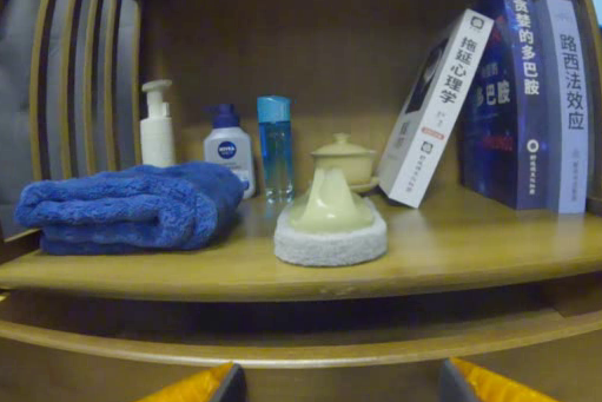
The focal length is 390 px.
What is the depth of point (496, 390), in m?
0.11
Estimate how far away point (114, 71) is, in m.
0.40
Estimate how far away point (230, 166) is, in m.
0.48
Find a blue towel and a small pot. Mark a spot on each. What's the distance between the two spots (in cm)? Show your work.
Blue towel: at (140, 209), depth ≈ 25.0 cm
Small pot: at (339, 156), depth ≈ 43.1 cm
Gap in the image plane ≈ 16.0 cm
Depth gap = 43.1 − 25.0 = 18.1 cm
Distance = √(gap in the image plane² + depth gap²) = √(16.0² + 18.1²) = 24.2 cm
